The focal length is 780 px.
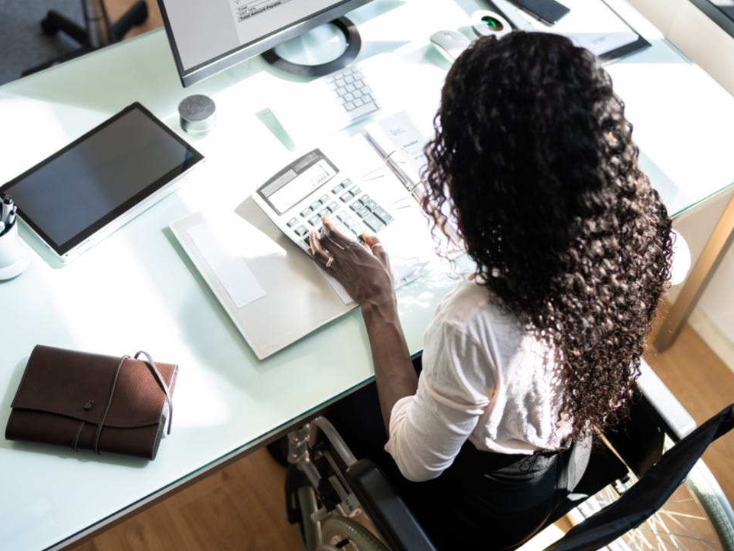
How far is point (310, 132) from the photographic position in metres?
1.38

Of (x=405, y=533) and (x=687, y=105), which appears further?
(x=687, y=105)

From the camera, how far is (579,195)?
846mm

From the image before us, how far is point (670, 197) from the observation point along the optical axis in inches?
53.0

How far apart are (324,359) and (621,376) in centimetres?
43

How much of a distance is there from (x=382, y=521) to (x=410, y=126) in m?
0.70

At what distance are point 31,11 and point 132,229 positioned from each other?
1.56m

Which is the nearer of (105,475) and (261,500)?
(105,475)

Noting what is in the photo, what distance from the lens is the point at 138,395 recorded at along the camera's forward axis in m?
1.09

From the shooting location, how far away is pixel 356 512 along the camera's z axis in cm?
140

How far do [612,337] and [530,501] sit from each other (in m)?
0.32

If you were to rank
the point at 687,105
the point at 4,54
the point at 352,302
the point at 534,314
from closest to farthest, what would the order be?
1. the point at 534,314
2. the point at 352,302
3. the point at 687,105
4. the point at 4,54

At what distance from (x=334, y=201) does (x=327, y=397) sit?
33 cm

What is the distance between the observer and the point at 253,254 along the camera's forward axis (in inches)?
49.0

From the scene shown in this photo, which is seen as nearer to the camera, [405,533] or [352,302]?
[405,533]

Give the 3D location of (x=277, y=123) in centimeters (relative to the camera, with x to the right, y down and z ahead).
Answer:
(-16, -28, 142)

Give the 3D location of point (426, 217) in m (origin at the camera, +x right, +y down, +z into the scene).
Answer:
(0.10, -0.10, 1.30)

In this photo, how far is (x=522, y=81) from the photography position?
0.81 metres

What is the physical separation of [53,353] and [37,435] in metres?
0.12

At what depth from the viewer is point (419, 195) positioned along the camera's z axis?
4.30 ft

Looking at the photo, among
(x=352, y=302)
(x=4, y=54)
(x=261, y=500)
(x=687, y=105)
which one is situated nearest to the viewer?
(x=352, y=302)

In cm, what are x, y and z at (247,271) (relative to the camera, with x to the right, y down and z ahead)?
(-19, -1, 122)

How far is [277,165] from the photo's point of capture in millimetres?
1362
